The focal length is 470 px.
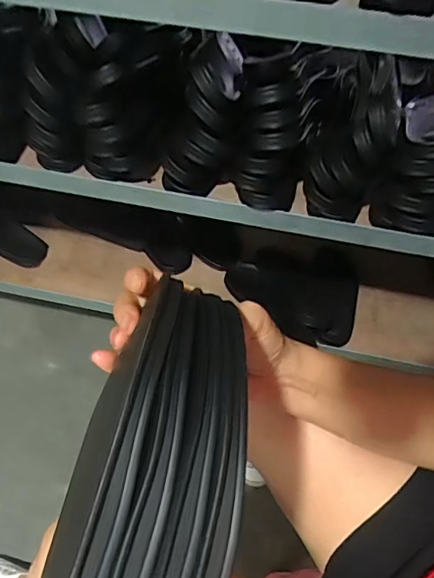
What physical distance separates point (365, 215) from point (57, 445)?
68.5 cm

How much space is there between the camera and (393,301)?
960 mm

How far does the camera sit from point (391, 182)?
659 millimetres

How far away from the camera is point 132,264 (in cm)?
100.3

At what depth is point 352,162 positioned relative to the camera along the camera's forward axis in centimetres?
65.5

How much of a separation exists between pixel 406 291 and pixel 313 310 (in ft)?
0.614

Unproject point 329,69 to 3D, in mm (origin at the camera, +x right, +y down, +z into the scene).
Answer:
(158, -290, 801)

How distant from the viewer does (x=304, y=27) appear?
0.543m

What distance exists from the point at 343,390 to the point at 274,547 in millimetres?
621

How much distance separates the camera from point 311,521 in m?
0.468

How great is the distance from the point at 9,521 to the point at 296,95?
0.825 meters

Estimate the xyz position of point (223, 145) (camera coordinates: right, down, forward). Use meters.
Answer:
(0.006, -0.163, 0.669)

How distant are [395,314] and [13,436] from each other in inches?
31.08

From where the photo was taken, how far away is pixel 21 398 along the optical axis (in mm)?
941

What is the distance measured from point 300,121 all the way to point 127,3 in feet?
0.775

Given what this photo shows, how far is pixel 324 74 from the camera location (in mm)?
801

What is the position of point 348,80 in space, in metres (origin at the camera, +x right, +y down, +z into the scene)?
(0.182, -0.269, 0.781)

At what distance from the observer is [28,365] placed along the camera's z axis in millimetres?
1006
